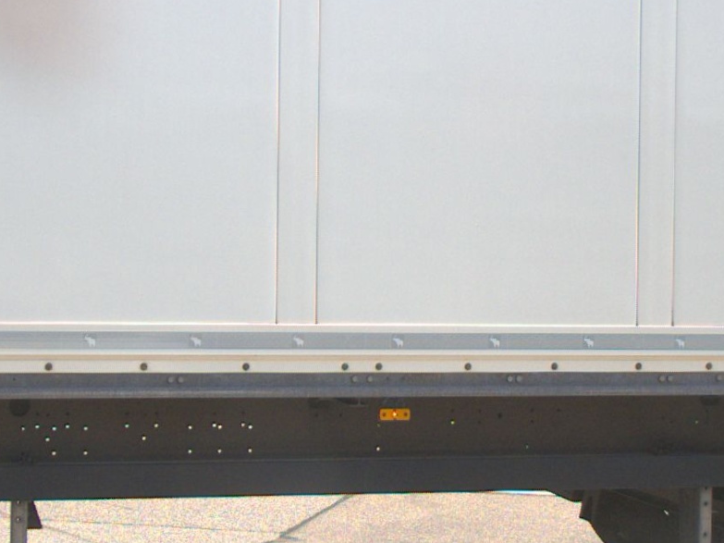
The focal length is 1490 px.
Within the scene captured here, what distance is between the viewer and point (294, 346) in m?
4.64

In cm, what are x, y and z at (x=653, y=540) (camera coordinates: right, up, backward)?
(142, -125, -737)

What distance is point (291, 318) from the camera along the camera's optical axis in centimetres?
497

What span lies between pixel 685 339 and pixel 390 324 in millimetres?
970

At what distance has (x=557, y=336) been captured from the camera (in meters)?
4.86

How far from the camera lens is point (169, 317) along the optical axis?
4850 millimetres

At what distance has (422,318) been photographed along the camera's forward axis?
5075mm

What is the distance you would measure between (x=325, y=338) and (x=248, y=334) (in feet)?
0.78

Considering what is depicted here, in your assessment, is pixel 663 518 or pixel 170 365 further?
pixel 663 518

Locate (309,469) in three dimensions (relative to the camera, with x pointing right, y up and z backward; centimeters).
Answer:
(-25, -90, -713)

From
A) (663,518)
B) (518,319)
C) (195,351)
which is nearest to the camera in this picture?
(195,351)

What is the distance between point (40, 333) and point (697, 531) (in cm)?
398

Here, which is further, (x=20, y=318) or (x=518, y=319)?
(x=518, y=319)

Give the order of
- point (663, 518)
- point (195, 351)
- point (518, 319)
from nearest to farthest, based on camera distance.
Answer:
point (195, 351) → point (518, 319) → point (663, 518)

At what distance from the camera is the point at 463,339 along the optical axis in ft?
15.7

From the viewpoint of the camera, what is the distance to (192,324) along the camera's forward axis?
16.0 feet

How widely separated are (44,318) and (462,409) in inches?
54.0

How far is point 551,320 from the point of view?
5179 millimetres

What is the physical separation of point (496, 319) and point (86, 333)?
4.78ft

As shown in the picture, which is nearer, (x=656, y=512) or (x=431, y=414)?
(x=431, y=414)

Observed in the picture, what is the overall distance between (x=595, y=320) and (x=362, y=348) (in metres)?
0.94

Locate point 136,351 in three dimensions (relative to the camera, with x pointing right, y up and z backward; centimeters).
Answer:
(-72, -25, -477)

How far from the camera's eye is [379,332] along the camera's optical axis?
15.4ft
